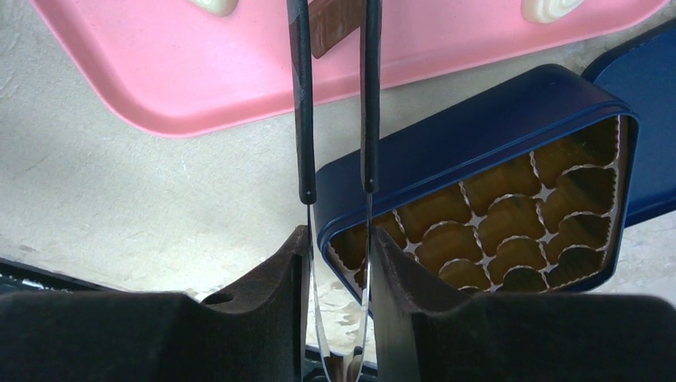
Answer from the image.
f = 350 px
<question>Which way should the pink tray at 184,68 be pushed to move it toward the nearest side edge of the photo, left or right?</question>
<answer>left</answer>
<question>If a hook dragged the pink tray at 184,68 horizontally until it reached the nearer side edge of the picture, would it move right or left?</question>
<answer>left</answer>
